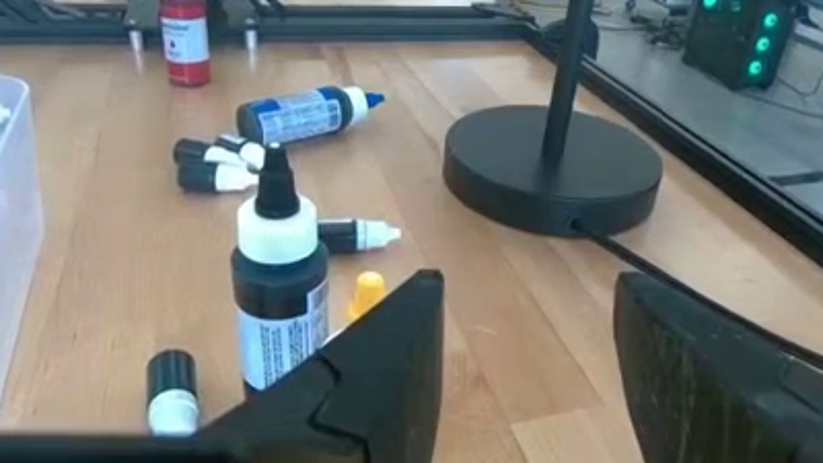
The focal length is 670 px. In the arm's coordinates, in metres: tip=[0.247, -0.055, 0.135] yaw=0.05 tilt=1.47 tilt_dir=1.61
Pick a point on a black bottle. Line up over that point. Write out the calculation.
Black bottle: pixel (278, 293)
Going straight down, the gripper lands: below the image
Error right in the image ≈ -0.068 m
Error up in the image ≈ 0.104 m
Image right, in the arm's axes = (cos(yaw), sin(yaw)) = (cos(0.05), sin(0.05)) = (0.999, 0.050)
Image up, in the arm's axes = (-sin(yaw), cos(yaw)) = (-0.050, 0.999)
Move = error right × image right + error up × image up = -0.068 × (0.999, 0.050) + 0.104 × (-0.050, 0.999) = (-0.073, 0.100) m
Target = tip + move = (0.247, -0.055) + (-0.073, 0.100) = (0.174, 0.045) m
Length of the move = √((-0.073)² + 0.100²) = 0.124 m
Already lined up (within 0.02 m)? 0.124 ≥ 0.02, so no
